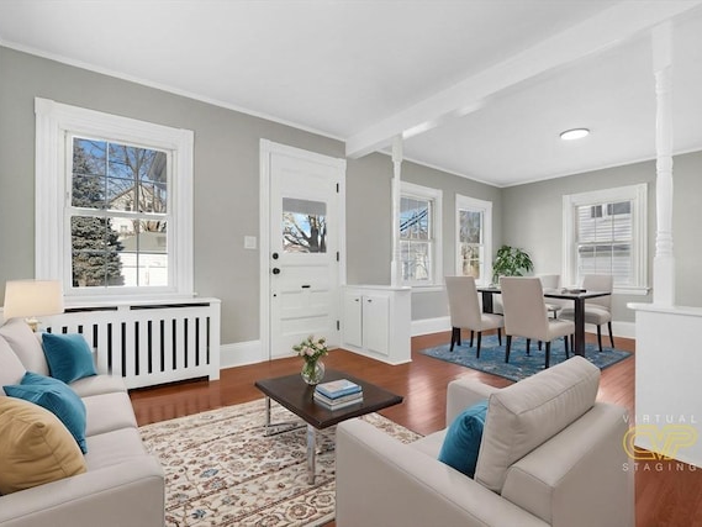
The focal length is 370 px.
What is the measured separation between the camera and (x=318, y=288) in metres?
4.52

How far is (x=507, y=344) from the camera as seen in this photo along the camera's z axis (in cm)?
403

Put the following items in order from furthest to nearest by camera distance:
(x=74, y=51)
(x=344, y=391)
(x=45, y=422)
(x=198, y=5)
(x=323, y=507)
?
1. (x=74, y=51)
2. (x=198, y=5)
3. (x=344, y=391)
4. (x=323, y=507)
5. (x=45, y=422)

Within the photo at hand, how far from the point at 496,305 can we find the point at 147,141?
5168 mm

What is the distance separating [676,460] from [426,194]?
4.46 metres

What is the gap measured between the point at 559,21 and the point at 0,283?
441 cm

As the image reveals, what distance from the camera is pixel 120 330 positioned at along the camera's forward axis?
2.98 m

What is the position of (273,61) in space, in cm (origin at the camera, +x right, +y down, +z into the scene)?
(-64, -165, 302)

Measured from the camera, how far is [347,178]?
4824mm

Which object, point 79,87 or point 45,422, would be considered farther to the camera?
point 79,87

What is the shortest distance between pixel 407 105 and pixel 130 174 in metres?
2.77

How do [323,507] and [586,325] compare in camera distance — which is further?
[586,325]

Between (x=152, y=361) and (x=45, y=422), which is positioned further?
(x=152, y=361)

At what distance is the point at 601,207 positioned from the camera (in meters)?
6.00

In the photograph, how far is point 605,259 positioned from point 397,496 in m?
6.32

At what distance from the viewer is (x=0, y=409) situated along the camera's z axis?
1.04 m

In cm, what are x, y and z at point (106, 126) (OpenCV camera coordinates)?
(-211, -118, 318)

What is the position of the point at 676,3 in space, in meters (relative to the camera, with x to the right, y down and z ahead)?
(1.86, -1.48, 2.12)

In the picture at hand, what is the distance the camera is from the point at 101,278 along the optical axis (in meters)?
3.23

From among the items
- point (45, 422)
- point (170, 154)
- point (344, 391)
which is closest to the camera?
point (45, 422)

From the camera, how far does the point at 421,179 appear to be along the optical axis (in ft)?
19.1

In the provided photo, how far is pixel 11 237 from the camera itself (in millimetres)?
2792

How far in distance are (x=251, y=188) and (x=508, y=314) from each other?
314cm
